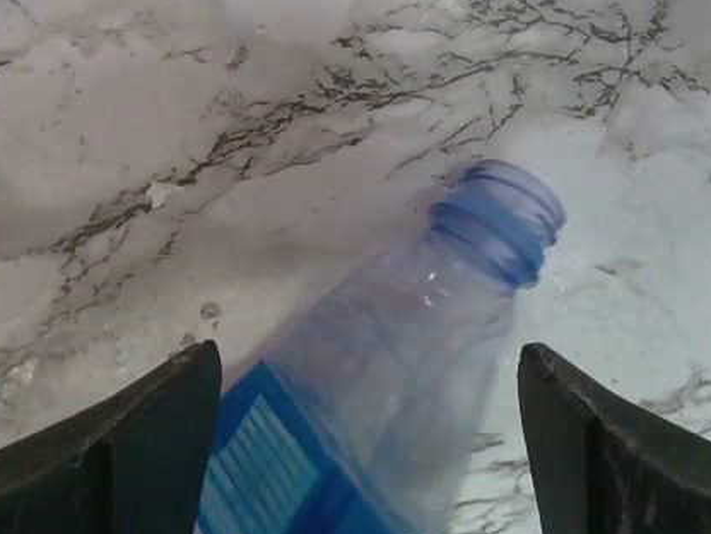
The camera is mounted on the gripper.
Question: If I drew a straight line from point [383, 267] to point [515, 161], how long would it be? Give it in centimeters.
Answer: 4.9 centimeters

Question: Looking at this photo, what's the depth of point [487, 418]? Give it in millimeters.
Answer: 215 millimeters

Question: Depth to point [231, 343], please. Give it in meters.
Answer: 0.206 meters

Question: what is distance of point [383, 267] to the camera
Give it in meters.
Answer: 0.199 meters

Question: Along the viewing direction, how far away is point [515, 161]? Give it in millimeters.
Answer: 189 millimeters

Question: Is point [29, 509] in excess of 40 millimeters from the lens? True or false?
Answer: true

